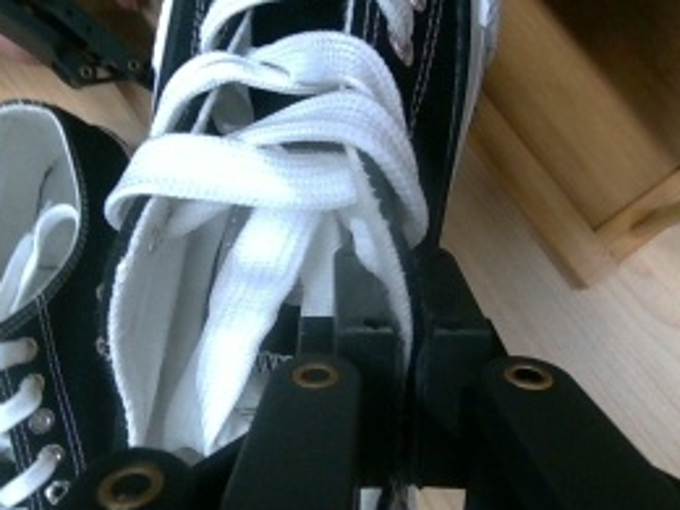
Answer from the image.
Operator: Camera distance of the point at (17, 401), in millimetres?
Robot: around 213 mm
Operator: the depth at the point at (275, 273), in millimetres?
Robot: around 114 mm
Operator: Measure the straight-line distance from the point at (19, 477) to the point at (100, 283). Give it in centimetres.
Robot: around 8.1 cm
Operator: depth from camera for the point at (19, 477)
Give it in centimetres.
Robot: around 21.7 cm
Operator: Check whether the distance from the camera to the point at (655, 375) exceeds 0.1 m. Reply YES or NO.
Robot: YES
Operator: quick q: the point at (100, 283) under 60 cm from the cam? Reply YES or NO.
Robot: YES
